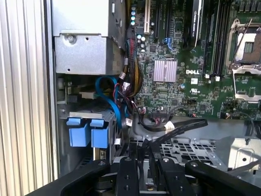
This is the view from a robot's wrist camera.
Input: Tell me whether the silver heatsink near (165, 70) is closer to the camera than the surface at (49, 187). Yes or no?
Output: no
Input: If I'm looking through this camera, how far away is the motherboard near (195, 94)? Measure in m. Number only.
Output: 0.326
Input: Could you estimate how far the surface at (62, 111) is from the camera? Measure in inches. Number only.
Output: 8.9
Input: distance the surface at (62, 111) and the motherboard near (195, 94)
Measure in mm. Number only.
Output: 251
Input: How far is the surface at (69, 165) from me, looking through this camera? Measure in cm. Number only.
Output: 25.9
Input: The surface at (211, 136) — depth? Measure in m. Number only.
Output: 0.351
